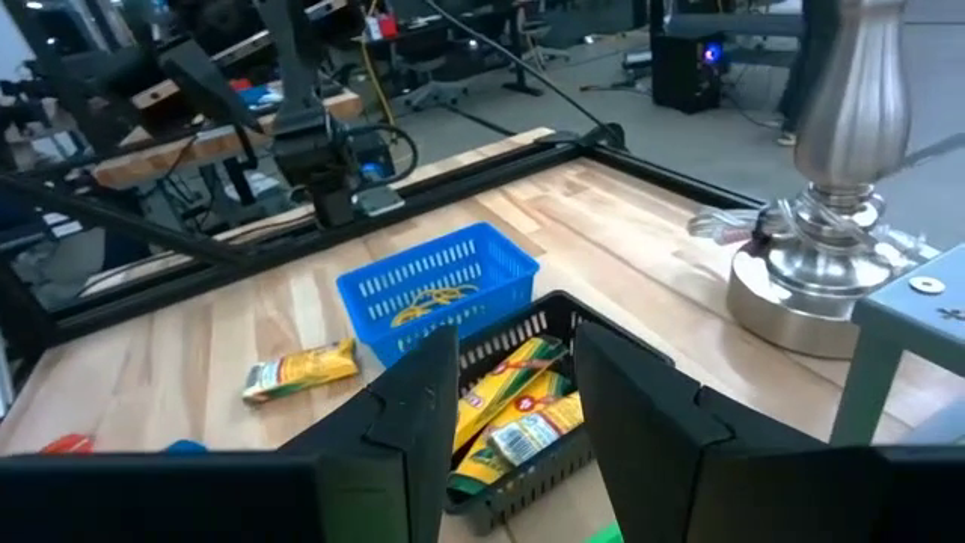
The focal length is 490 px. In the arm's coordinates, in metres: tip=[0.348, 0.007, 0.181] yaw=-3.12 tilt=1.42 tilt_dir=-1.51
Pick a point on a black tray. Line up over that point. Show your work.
Black tray: at (554, 314)
Going straight down, the gripper lands: below the image
Gap right in the image ≈ 0.009 m
Gap up in the image ≈ 0.218 m
Image right, in the arm's axes = (cos(yaw), sin(yaw)) = (cos(-3.12), sin(-3.12)) = (-1.000, -0.022)
Image up, in the arm's axes = (-sin(yaw), cos(yaw)) = (0.022, -1.000)
Move = gap right × image right + gap up × image up = 0.009 × (-1.000, -0.022) + 0.218 × (0.022, -1.000) = (-0.004, -0.218) m
Target = tip + move = (0.348, 0.007) + (-0.004, -0.218) = (0.344, -0.211) m
Length of the move = √((-0.004)² + (-0.218)²) = 0.218 m
Lined up before moving (within 0.02 m)? 0.218 ≥ 0.02, so no
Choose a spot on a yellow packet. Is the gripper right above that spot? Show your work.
Yellow packet: at (323, 364)
Going straight down, the gripper lands: below the image
Gap right in the image ≈ -0.183 m
Gap up in the image ≈ 0.227 m
Image right, in the arm's axes = (cos(yaw), sin(yaw)) = (cos(-3.12), sin(-3.12)) = (-1.000, -0.022)
Image up, in the arm's axes = (-sin(yaw), cos(yaw)) = (0.022, -1.000)
Move = gap right × image right + gap up × image up = -0.183 × (-1.000, -0.022) + 0.227 × (0.022, -1.000) = (0.188, -0.223) m
Target = tip + move = (0.348, 0.007) + (0.188, -0.223) = (0.536, -0.216) m
Length of the move = √(0.188² + (-0.223)²) = 0.292 m
Lined up (within 0.02 m)? 0.292 ≥ 0.02, so no
